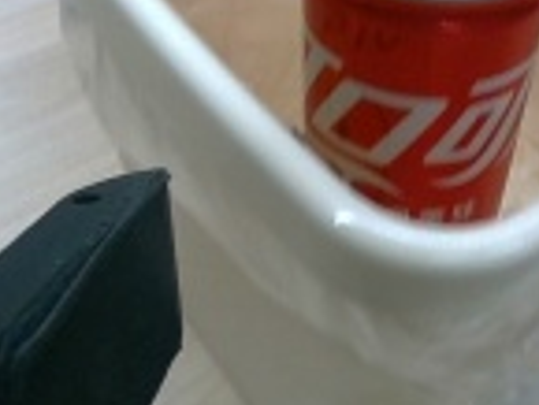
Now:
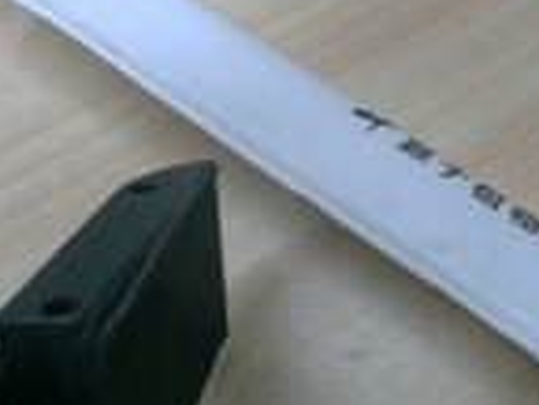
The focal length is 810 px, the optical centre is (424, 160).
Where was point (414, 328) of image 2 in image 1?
out of view
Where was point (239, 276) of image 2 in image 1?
out of view
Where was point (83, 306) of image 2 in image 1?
on the gripper
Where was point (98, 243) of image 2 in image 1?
on the gripper
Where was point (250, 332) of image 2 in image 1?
out of view
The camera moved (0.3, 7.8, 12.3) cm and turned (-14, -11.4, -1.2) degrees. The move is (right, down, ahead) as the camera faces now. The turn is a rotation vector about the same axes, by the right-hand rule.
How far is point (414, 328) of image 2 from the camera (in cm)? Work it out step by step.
In image 1: out of view, so can't triangulate
Depth ≈ 11.0 cm
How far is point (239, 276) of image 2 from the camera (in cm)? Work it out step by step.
In image 1: out of view, so can't triangulate
Depth ≈ 11.4 cm
